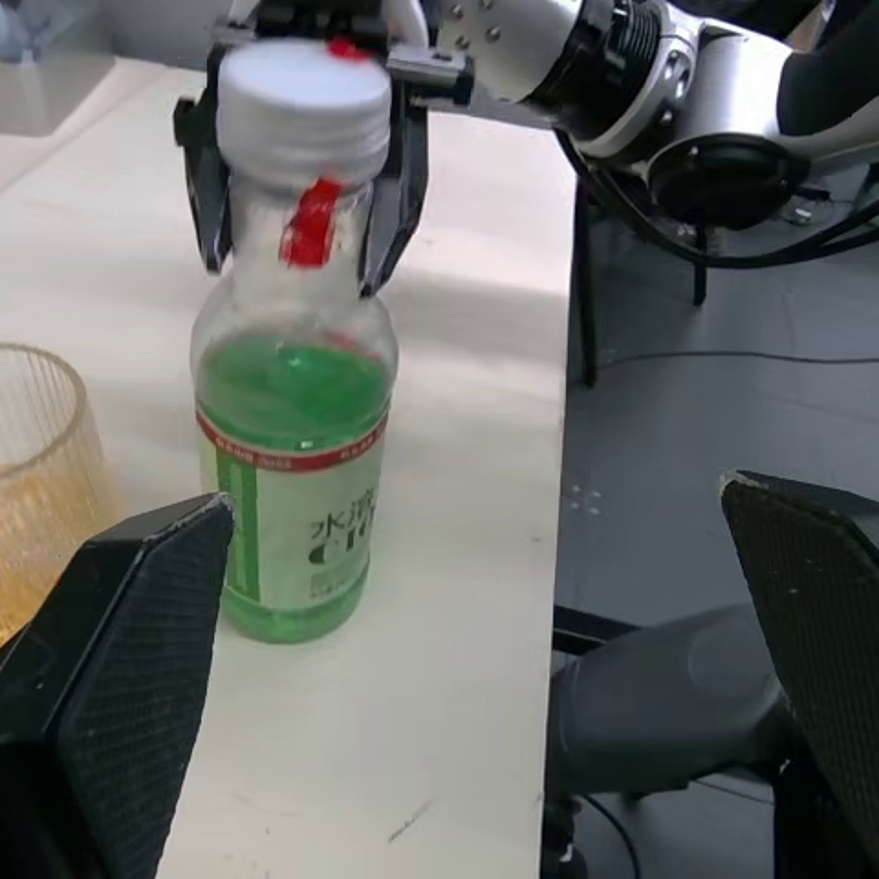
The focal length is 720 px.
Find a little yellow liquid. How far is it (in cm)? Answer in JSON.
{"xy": [279, 394], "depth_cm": 19.5}
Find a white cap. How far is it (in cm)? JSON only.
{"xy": [304, 105], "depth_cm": 15.3}
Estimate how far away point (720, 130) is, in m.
0.30
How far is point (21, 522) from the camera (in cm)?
21.0
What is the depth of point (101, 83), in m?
0.64
